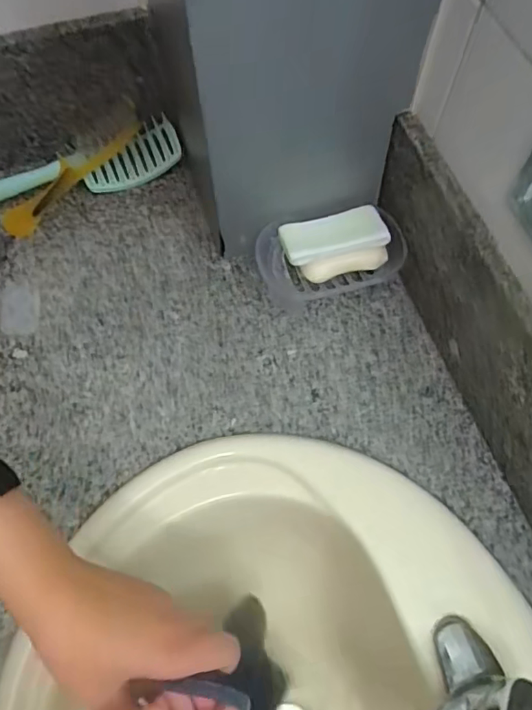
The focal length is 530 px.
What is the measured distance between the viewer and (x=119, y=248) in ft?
1.994

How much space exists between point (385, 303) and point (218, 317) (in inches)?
7.29

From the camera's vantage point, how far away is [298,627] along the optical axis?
0.541 meters

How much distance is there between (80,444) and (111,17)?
1.452 ft

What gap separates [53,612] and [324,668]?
1.142 feet

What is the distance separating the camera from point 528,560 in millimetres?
470

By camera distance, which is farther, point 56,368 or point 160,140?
point 160,140

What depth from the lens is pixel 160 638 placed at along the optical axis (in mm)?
314

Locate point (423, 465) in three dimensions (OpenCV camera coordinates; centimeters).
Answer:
(15.0, 10.5, 50.5)

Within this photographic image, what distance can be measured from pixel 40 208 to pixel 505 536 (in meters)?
0.604

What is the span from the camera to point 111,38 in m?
0.577

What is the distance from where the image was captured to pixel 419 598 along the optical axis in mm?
447

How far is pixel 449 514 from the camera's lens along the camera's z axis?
1.594 feet

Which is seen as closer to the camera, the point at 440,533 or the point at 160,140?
the point at 440,533

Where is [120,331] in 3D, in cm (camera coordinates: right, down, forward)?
(-15.4, -2.5, 56.0)

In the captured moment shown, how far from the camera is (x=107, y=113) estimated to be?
634 millimetres

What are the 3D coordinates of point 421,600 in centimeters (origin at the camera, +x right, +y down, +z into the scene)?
(13.1, 20.7, 44.6)

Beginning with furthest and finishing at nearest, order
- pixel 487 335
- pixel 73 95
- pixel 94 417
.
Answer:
pixel 73 95, pixel 94 417, pixel 487 335

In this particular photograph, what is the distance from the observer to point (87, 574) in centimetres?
32.1

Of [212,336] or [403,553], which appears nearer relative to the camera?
[403,553]

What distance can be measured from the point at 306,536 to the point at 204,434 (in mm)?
140

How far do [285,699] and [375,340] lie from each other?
381 millimetres

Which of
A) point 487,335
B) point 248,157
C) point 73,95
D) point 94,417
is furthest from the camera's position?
point 248,157
